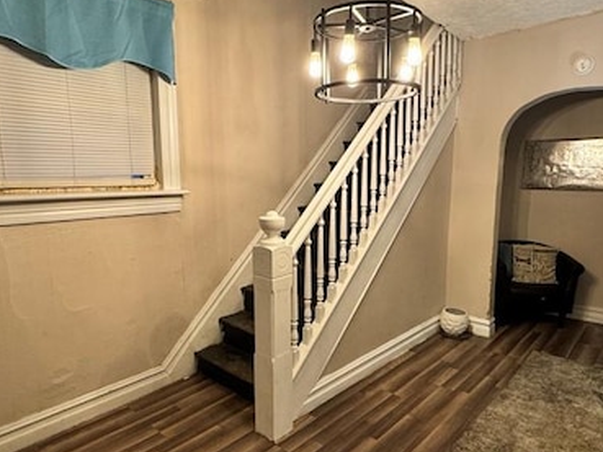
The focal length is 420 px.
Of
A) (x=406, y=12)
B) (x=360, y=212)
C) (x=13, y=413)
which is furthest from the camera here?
(x=360, y=212)

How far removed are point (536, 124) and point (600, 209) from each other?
1.06 metres

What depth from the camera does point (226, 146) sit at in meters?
3.03

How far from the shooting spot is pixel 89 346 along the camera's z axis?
2.43 metres

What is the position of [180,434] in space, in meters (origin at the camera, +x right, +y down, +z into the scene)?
(-0.68, 1.18, 2.31)

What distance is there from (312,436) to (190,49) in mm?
2513

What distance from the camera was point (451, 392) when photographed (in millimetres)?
2764

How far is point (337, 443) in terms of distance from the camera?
225 cm

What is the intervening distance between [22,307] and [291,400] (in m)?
1.52

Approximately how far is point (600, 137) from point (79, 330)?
4.68m

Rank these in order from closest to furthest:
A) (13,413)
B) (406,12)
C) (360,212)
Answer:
(406,12), (13,413), (360,212)

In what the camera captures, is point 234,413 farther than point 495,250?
No

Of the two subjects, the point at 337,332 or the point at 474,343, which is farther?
the point at 474,343

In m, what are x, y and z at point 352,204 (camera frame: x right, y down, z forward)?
(0.33, -0.13, 2.69)

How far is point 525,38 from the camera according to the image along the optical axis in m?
3.29

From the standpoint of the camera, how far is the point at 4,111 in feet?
6.80

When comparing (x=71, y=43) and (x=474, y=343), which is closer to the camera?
(x=71, y=43)

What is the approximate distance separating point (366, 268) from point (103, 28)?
2111mm

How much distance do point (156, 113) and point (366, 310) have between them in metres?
1.91

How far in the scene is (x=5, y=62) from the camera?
2.06 m

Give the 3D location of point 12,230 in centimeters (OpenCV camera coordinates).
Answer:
(-146, 3, 213)

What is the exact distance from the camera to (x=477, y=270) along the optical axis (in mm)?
3701

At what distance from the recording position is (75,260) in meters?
2.35
